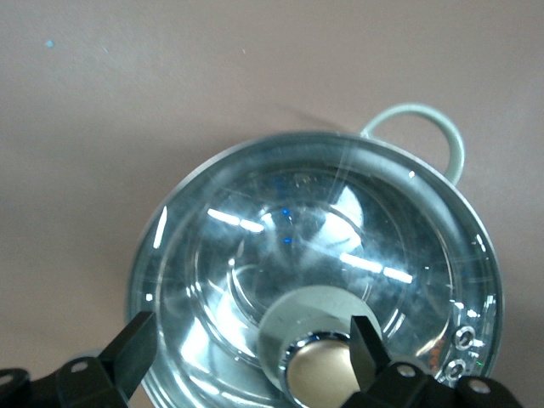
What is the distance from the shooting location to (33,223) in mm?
343

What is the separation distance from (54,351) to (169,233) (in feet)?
0.892

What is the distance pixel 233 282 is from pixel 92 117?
8.53 inches

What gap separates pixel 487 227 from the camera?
34.3 cm

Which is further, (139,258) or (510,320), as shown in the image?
(510,320)

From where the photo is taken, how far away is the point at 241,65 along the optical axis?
0.319 metres

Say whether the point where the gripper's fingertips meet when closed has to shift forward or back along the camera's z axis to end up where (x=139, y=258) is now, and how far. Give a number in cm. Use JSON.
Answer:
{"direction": "forward", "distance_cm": 4.1}

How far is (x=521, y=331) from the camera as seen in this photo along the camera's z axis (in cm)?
35.8

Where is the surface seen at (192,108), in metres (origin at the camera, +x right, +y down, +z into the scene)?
(-0.081, -0.098, 0.325)

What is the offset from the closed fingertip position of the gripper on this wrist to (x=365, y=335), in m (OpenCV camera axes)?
(0.046, -0.011, -0.033)

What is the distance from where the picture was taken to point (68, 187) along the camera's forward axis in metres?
0.338

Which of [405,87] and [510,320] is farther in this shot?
[510,320]

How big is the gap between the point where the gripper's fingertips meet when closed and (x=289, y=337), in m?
0.019

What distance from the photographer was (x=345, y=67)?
319 mm

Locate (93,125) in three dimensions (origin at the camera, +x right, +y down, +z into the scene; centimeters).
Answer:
(-18.2, -8.3, 32.9)

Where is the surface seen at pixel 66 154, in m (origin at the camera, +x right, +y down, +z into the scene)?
(-0.212, -0.054, 0.333)

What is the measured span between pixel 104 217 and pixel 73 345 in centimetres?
15.2

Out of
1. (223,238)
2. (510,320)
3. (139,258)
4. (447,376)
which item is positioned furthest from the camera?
(510,320)

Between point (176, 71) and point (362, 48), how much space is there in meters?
0.182

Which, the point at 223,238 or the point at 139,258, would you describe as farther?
the point at 223,238

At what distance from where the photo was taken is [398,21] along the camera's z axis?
313 millimetres

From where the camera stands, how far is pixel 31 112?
327 mm

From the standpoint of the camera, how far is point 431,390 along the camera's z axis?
0.101 m

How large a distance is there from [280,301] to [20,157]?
0.318 m

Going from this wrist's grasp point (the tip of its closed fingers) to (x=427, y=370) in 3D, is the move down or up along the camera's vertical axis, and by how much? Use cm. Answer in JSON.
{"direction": "down", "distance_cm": 5.1}

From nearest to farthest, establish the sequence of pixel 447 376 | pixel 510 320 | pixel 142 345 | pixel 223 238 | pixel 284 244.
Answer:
1. pixel 142 345
2. pixel 447 376
3. pixel 223 238
4. pixel 284 244
5. pixel 510 320

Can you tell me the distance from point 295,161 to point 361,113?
5.70 inches
